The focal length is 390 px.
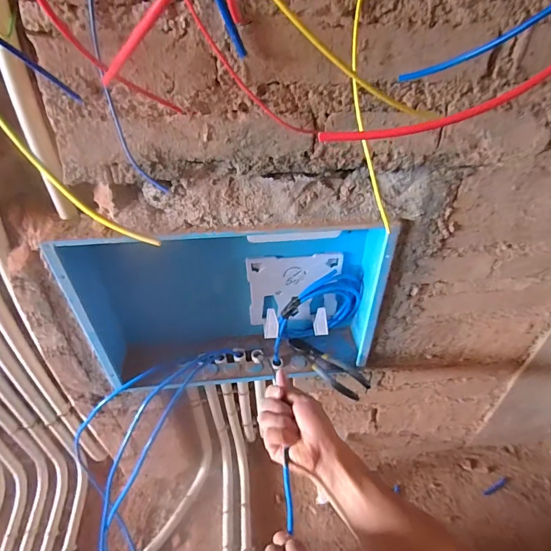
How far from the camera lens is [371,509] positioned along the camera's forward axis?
436 millimetres

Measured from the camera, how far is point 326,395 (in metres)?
0.699

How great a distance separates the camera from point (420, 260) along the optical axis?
0.493 metres

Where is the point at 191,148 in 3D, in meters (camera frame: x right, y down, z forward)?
(-0.079, -0.121, 0.368)

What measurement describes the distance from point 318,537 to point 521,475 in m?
0.486

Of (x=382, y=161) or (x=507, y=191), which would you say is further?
(x=507, y=191)

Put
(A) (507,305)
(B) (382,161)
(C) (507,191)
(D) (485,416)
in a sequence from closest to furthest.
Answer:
(B) (382,161), (C) (507,191), (A) (507,305), (D) (485,416)

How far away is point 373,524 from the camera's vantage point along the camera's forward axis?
428 mm

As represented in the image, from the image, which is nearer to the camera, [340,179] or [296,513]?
[340,179]

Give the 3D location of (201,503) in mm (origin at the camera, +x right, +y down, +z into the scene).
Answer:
(-164, 504, 856)

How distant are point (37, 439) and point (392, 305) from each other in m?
0.748

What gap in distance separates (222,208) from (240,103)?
0.371 ft

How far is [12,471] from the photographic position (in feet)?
2.750

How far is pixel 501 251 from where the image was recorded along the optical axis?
49.6cm

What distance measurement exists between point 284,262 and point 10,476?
0.787 meters

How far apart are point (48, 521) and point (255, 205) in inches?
33.62

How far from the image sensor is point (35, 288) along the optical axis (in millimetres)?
467

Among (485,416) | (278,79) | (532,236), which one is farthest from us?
(485,416)

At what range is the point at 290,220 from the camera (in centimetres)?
43.2

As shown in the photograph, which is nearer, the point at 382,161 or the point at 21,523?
the point at 382,161

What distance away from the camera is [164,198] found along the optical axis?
41.2 centimetres

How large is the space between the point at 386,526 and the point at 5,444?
2.516 feet

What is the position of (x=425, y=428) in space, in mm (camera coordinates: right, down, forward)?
(323, 331, 836)
